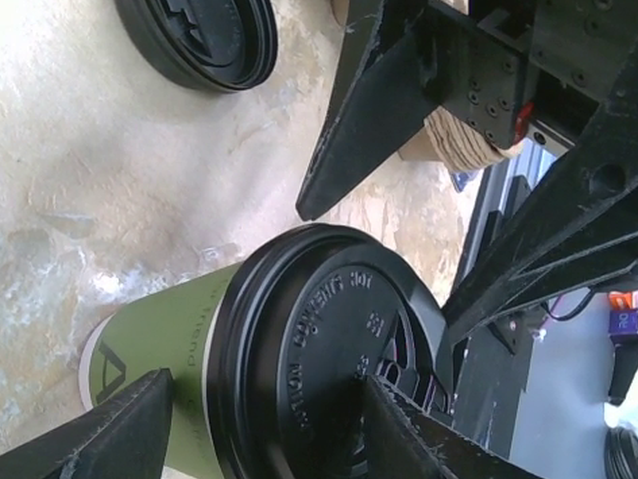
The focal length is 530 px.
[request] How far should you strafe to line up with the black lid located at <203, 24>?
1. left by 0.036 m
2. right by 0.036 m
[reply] 1
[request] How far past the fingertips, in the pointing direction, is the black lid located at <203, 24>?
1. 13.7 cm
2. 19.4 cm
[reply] 2
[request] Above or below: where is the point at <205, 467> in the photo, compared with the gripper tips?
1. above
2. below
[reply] 2
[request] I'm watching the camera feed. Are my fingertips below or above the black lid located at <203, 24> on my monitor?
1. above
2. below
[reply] 2
